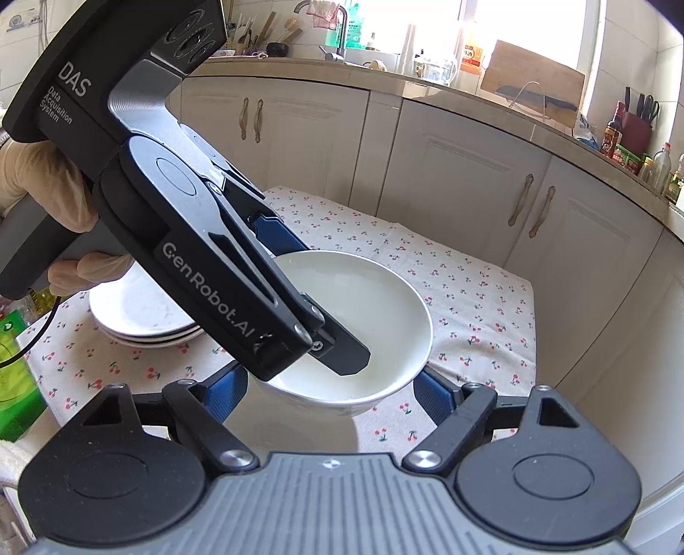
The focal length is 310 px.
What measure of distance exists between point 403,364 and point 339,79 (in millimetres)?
745

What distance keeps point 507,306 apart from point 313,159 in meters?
0.656

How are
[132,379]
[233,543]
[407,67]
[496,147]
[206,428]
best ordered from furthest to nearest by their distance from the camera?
[407,67], [496,147], [132,379], [206,428], [233,543]

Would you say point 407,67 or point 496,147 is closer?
point 496,147

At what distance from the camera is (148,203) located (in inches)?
2.58

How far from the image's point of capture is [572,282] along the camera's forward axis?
65.4 centimetres

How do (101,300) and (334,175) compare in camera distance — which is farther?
(334,175)

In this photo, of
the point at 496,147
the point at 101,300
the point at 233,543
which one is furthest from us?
the point at 496,147

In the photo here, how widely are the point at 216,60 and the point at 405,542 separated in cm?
110.3

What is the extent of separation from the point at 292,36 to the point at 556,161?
1.186 meters

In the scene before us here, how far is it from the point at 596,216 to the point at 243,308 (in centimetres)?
82.1

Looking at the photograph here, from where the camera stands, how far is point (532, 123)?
1.622 ft

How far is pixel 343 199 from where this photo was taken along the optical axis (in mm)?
875

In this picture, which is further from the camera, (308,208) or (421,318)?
(308,208)

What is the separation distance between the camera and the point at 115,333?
253 millimetres

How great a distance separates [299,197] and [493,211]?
18.33 inches

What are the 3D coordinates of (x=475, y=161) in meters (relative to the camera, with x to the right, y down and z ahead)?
(0.338, -0.309, 0.647)

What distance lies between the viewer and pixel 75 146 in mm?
63

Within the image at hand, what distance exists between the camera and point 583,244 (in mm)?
594

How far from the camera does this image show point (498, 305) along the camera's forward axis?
43.3 centimetres

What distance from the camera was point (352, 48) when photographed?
3.278ft

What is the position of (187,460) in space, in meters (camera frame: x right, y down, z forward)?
(-0.028, 0.033, 0.052)

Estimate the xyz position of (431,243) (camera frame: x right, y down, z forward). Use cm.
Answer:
(18.0, -8.8, 54.7)
